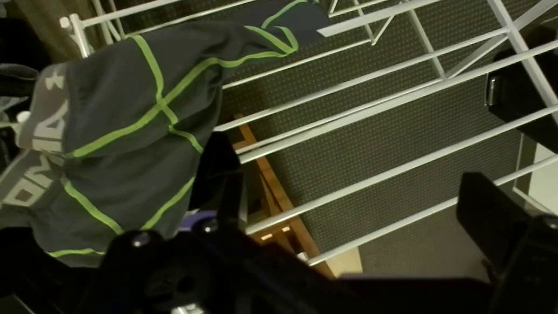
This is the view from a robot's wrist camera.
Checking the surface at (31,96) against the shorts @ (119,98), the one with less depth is the shorts @ (119,98).
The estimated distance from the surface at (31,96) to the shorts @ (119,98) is 60.1 centimeters.
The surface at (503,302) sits 7.7 centimeters from the camera.
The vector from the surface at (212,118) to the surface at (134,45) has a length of 12.0 centimeters.
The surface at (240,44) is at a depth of 37.4 centimeters.
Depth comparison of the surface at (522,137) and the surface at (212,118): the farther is the surface at (522,137).
